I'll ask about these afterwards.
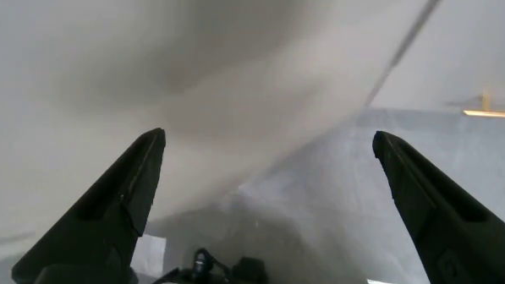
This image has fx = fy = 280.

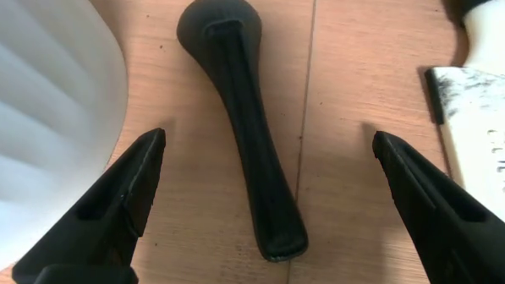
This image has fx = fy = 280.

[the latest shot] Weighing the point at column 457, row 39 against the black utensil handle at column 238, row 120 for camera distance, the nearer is the black utensil handle at column 238, row 120.
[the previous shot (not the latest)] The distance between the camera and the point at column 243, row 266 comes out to 0.661 meters.
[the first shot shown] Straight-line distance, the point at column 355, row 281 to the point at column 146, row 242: 0.539 meters.
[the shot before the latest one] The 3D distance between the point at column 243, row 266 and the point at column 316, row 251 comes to 0.180 meters.
